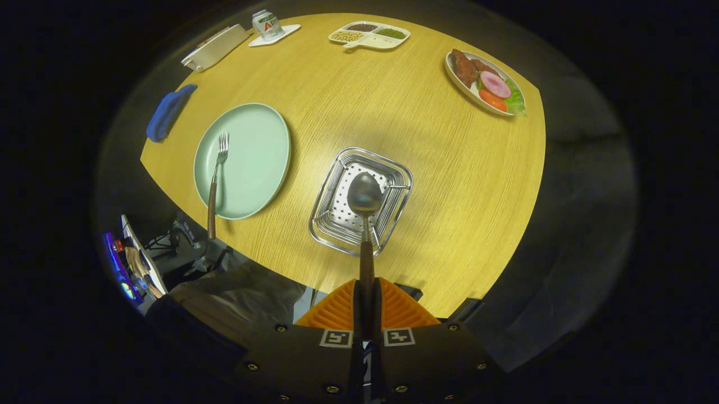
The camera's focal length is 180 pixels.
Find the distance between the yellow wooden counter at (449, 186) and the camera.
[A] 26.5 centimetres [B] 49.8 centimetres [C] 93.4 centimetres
[A] 26.5 centimetres
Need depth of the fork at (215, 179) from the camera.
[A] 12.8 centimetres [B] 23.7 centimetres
[B] 23.7 centimetres
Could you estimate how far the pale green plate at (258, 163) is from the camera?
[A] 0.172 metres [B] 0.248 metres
[B] 0.248 metres
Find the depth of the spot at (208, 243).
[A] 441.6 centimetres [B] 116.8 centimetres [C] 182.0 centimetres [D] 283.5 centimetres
[B] 116.8 centimetres
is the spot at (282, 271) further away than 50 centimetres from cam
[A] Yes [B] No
[B] No
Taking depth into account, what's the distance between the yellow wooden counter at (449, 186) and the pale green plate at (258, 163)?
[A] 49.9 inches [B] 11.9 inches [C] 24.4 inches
[B] 11.9 inches
